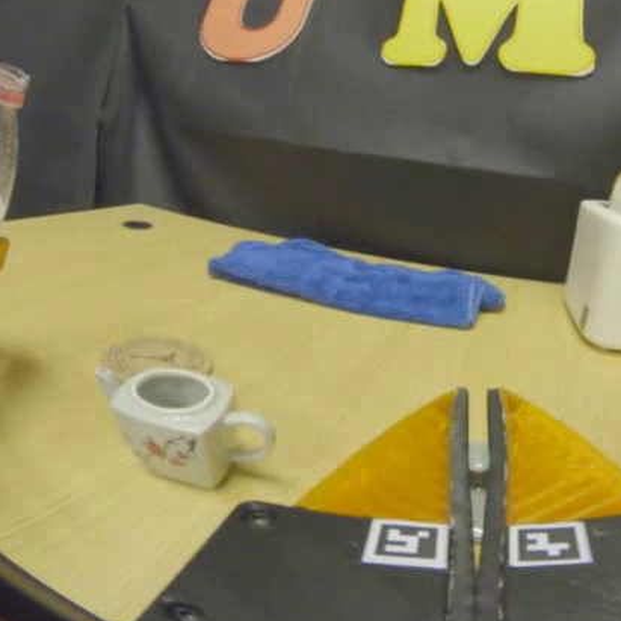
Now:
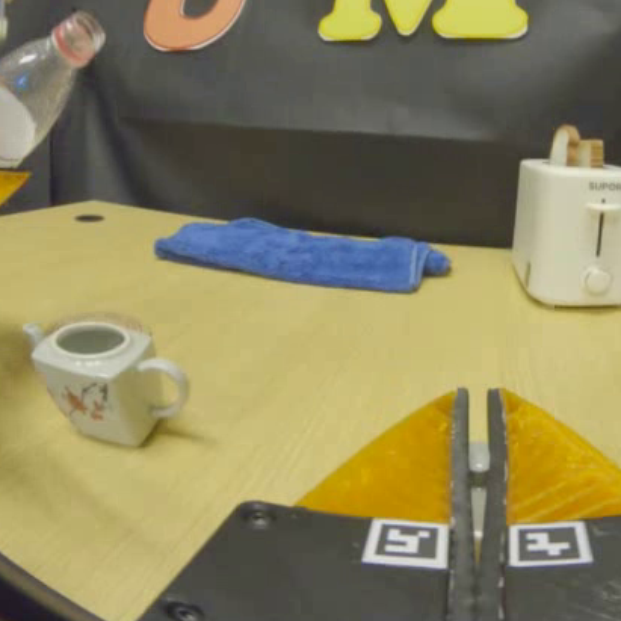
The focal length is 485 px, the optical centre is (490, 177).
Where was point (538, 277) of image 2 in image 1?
[595, 321]
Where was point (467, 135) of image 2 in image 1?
[528, 171]
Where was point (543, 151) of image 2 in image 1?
[603, 193]
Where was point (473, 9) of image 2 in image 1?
[540, 43]
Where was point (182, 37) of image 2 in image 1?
[240, 47]
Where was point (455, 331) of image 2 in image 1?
[510, 369]
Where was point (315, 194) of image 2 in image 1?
[370, 217]
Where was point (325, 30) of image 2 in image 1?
[388, 54]
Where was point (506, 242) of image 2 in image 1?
[560, 277]
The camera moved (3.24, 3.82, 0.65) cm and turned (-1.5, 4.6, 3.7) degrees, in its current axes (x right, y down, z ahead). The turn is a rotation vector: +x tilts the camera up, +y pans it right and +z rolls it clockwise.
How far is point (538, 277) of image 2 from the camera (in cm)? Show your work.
Match in image 1: (595, 321)
Lens distortion: too large to triangulate
Depth by eye ≈ 51.7 cm
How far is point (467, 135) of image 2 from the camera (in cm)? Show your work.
Match in image 1: (528, 171)
Lens distortion: too large to triangulate
Depth by eye ≈ 72.9 cm
